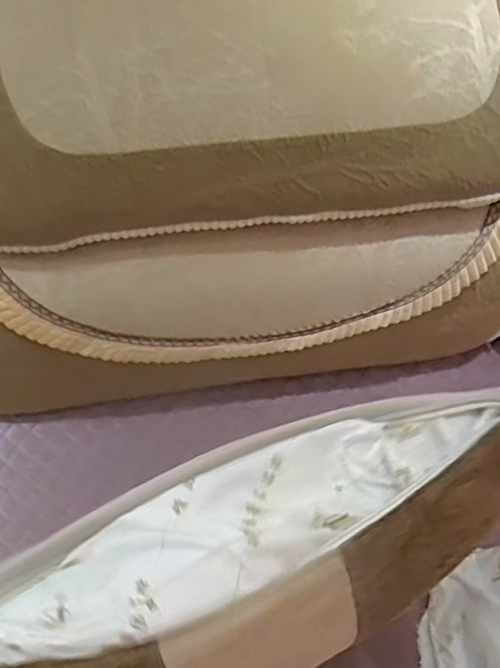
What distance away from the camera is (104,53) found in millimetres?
550

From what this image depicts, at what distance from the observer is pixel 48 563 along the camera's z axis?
0.455 m

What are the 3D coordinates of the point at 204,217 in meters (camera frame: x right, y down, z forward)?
(-0.052, -0.131, 0.668)

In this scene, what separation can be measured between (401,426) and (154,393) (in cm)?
51.3

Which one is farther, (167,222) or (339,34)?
(167,222)

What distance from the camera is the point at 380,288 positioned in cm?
81.0

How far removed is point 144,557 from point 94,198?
0.374 metres

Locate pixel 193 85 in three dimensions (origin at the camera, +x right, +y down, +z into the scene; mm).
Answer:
(-56, -241, 578)

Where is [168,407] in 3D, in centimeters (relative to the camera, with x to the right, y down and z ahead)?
(-13.5, 12.1, 95.1)

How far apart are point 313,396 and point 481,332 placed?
0.284 m

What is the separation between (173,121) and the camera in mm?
584

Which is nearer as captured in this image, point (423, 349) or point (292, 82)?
point (292, 82)

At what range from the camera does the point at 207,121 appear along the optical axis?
0.592 m

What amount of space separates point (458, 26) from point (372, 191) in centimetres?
17.8

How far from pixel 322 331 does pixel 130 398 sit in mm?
318

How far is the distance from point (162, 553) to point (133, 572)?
24 mm

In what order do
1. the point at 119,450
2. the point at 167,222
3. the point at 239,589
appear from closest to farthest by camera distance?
the point at 239,589 → the point at 167,222 → the point at 119,450

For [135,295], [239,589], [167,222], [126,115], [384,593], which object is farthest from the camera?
[135,295]

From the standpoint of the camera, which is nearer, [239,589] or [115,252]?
[239,589]

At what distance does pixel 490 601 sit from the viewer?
2.606 feet

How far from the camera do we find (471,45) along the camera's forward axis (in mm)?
632

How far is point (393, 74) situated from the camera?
0.617 metres

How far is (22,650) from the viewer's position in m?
0.374
